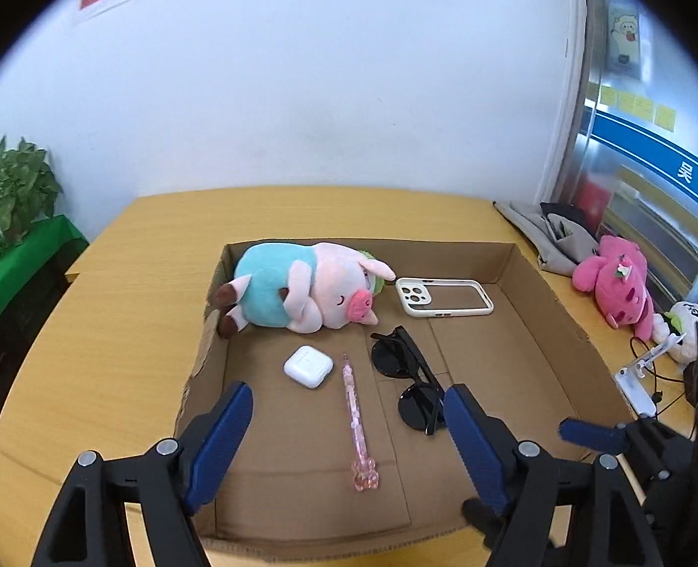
**Question:** For this image, is the spot at pixel (429, 196) less than 30 centimeters away from the camera? Return JSON.
**Answer:** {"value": false}

**Question:** Tell me how far it is between the spot at pixel (290, 550) and the spot at pixel (210, 164). Measure in cm. Return JSON.
**Answer:** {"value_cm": 84.3}

**Question:** Taking 40 centimeters as the threshold, is the spot at pixel (503, 184) beyond it from the camera? Return JSON.
**Answer:** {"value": true}

**Question:** The spot at pixel (173, 394) vs the spot at pixel (210, 164): is the first one nearer the camera? Return JSON.
**Answer:** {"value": true}

